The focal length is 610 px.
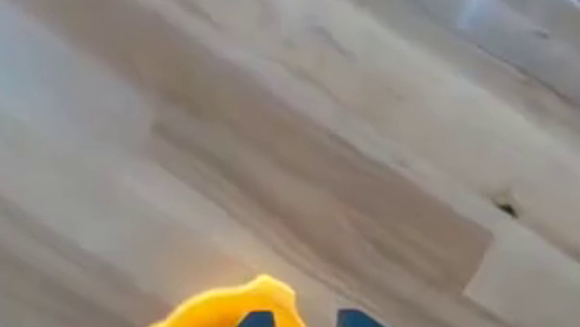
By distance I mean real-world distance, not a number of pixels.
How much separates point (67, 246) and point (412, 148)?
17.2 cm

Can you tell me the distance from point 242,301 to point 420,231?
0.098 m

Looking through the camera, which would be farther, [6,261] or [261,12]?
[261,12]

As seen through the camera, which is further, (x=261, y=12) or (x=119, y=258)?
(x=261, y=12)

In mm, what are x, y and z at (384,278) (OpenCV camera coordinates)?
(45, 56, 294)

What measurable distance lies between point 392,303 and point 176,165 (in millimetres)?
122

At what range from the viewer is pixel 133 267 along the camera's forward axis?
0.282 metres

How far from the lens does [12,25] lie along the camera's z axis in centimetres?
29.1

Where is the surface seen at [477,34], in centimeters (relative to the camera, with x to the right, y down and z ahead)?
(9.1, -6.2, 31.5)

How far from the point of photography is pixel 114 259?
282 millimetres

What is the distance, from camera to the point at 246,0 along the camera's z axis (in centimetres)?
30.5

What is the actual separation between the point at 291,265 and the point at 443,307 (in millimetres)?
76

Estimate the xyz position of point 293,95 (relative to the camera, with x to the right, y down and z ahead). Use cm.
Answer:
(0.1, -3.2, 30.1)

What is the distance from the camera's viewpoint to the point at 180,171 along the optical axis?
291mm

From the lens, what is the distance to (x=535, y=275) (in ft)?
0.990

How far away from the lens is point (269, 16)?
0.305 meters

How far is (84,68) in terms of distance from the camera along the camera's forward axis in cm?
29.2

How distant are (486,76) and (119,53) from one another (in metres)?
0.178

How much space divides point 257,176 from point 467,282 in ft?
0.373

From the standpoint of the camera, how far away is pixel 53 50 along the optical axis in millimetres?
292
